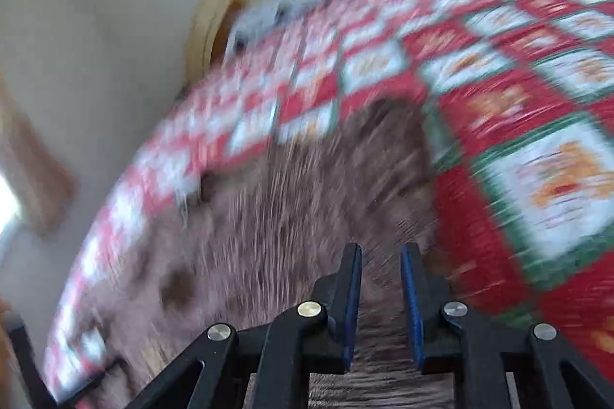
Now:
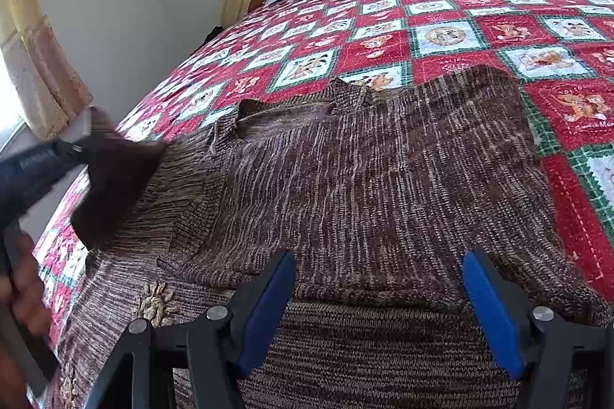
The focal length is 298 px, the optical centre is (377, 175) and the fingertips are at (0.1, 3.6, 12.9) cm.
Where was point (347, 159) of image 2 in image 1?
[277, 211]
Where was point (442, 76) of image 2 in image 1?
[357, 110]
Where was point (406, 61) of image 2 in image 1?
[335, 98]
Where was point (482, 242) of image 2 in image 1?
[369, 268]
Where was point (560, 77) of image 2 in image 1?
[475, 79]
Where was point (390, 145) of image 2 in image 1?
[309, 190]
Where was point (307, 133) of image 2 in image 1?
[251, 192]
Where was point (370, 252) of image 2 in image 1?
[291, 289]
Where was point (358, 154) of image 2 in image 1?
[285, 204]
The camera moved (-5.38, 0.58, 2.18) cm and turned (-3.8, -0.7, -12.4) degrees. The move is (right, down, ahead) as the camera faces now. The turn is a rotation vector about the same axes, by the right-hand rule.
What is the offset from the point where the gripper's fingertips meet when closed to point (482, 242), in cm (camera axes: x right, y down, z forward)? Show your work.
Match in image 1: (369, 268)
Lens distortion: small
With the camera's turn undone = (369, 268) rotated by (3.8, 0.7, 12.4) degrees = (355, 243)
Disparity in x = 355 - 482 = -127 px
Pixels from centre = 355 - 377 = -22 px
Depth = (focal length * move right - pixels from centre * move ahead) / disparity = (298 * (-5.38) - (-22) * 2.18) / (-127) = (-1603.24 - (-47.96)) / (-127) = -1555.28 / (-127) = 12.2 cm
Right of the camera: about 4.5 cm
Down from the camera: about 2.9 cm
Offset = (right, down, depth) - fingertips = (4.5, 2.9, 12.2) - (0.1, 3.6, 12.9) = (4.4, -0.7, -0.7) cm
If I closed now, would that point be between the fingertips? maybe
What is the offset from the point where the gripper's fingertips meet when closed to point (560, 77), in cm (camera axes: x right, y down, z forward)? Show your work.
Match in image 1: (475, 79)
Lens distortion: too large to triangulate
Estimated depth: about 22.3 cm
Right of the camera: about 16.6 cm
Down from the camera: about -8.9 cm
Offset = (right, down, depth) - fingertips = (16.6, -8.9, 22.3) - (0.1, 3.6, 12.9) = (16.5, -12.5, 9.4) cm
If I closed now, would that point be between the fingertips? no
